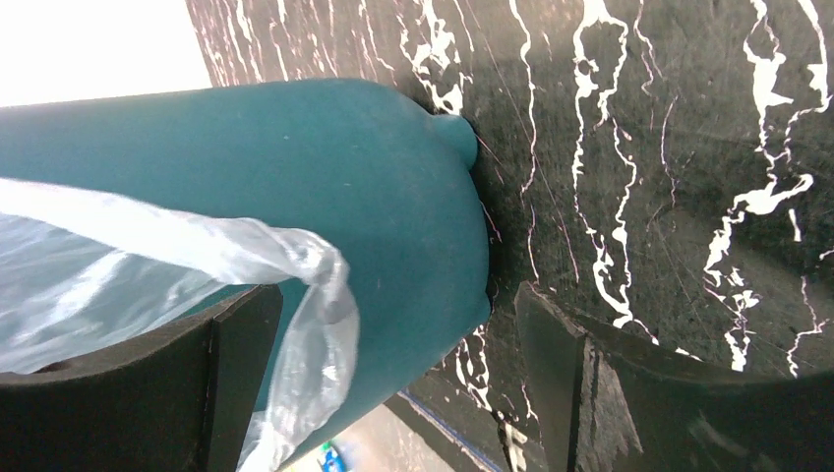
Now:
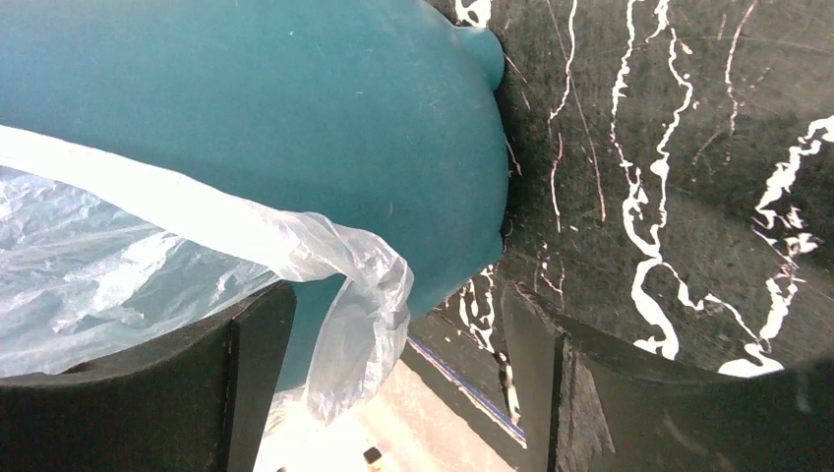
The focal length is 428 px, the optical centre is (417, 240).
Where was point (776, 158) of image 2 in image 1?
[713, 226]
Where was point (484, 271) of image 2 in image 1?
[476, 331]
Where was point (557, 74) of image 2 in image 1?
[523, 154]
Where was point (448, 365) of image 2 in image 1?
[450, 425]
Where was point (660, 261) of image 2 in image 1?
[631, 317]
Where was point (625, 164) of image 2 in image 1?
[590, 231]
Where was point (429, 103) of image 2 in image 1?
[410, 188]
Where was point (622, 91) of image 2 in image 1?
[579, 169]
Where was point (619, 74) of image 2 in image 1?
[575, 155]
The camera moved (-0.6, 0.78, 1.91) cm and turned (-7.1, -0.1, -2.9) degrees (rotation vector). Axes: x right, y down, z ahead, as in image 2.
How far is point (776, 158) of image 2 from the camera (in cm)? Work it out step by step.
Match in image 1: (713, 226)
Lens distortion: small
With the camera's turn undone = (713, 226) rotated by (7.1, 0.1, 2.9) degrees = (719, 188)
Shift in x = 719 − 776 = -57 px
Pixels from centre = 719 − 417 = 302 px
Depth = (focal length × move right − pixels from centre × move ahead) / shift = (428 × (-0.6) − 302 × 1.91) / (-57) = (-256.8 − 576.82) / (-57) = -833.62 / (-57) = 14.6 cm
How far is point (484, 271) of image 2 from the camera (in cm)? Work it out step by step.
Match in image 1: (476, 331)
Lens distortion: small
With the camera's turn undone = (476, 331) rotated by (7.1, 0.1, 2.9) degrees = (472, 280)
Shift in x = 472 − 484 = -12 px
Pixels from centre = 472 − 417 = 55 px
Depth = (focal length × move right − pixels from centre × move ahead) / shift = (428 × (-0.6) − 55 × 1.91) / (-12) = (-256.8 − 105.05) / (-12) = -361.85 / (-12) = 30.2 cm
